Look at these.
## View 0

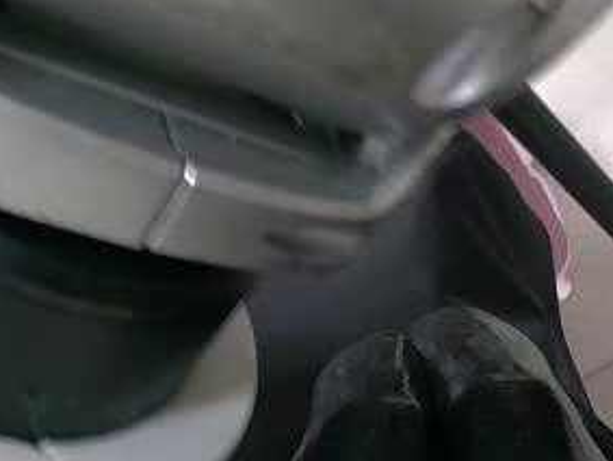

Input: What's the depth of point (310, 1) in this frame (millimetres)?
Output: ~74 millimetres
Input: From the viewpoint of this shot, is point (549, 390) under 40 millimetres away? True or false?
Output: false
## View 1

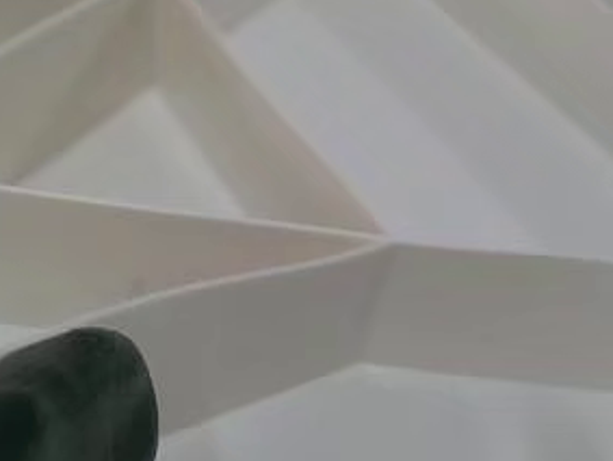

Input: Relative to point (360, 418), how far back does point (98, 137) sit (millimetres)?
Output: ~43 millimetres
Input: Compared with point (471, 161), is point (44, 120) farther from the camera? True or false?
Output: false
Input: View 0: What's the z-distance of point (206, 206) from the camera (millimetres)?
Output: ~74 millimetres
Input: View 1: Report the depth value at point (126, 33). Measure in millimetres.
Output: ~200 millimetres
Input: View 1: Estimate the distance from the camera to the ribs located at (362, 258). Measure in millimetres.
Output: ~147 millimetres
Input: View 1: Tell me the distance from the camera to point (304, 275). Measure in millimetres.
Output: ~143 millimetres
